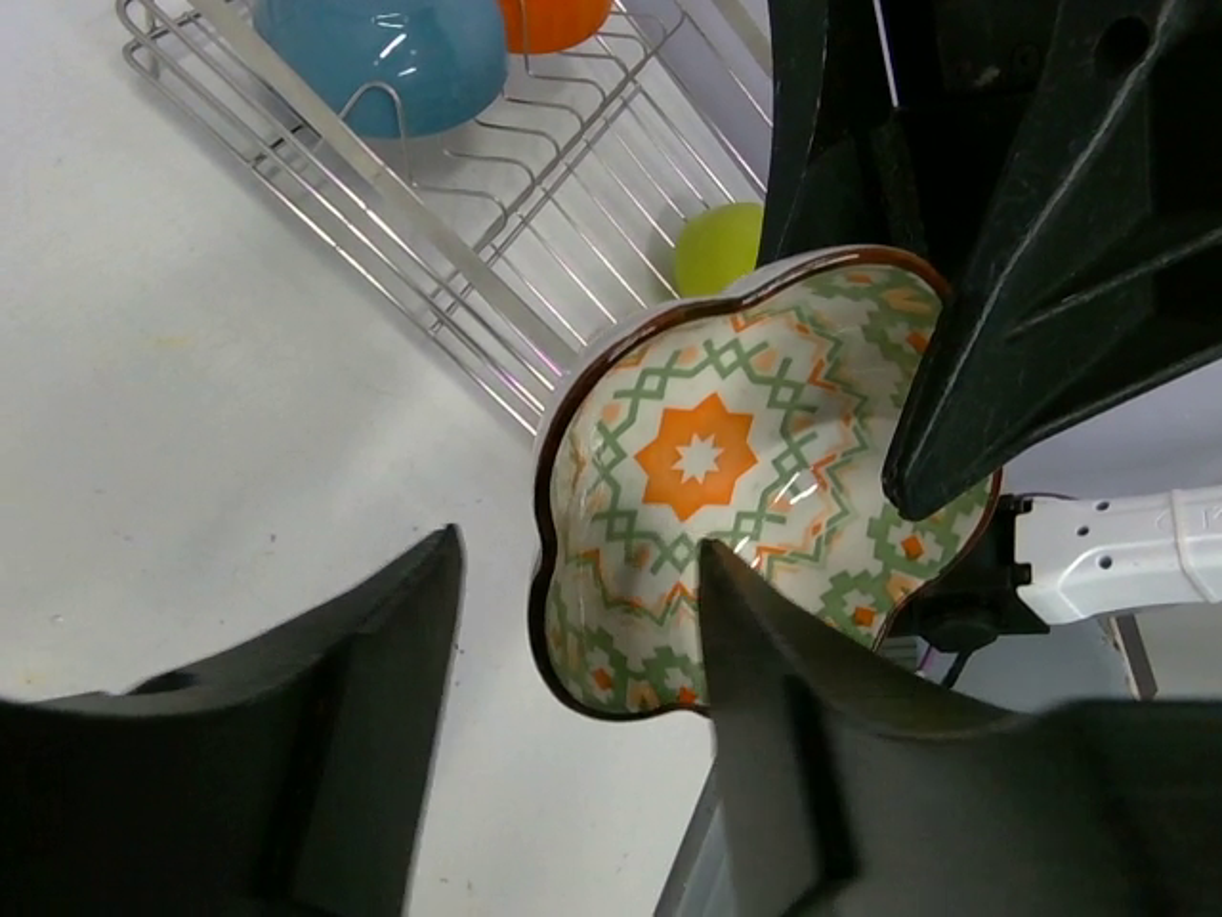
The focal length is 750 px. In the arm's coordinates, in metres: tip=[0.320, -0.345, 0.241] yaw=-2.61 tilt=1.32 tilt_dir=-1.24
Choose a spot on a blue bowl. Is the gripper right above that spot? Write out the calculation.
Blue bowl: pixel (380, 58)
Spot straight below the gripper: (578, 552)
Gap right in the picture ≈ -0.024 m
Gap up in the picture ≈ 0.233 m
Picture right, in the arm's axes = (cos(yaw), sin(yaw)) = (cos(-2.61), sin(-2.61)) = (-0.862, -0.507)
Picture up, in the arm's axes = (-sin(yaw), cos(yaw)) = (0.507, -0.862)
Move = gap right × picture right + gap up × picture up = -0.024 × (-0.862, -0.507) + 0.233 × (0.507, -0.862) = (0.139, -0.189) m
Goal = tip + move = (0.320, -0.345) + (0.139, -0.189) = (0.459, -0.534) m
Length of the move = √(0.139² + (-0.189)²) = 0.235 m
Lined up (within 0.02 m)? 0.235 ≥ 0.02, so no
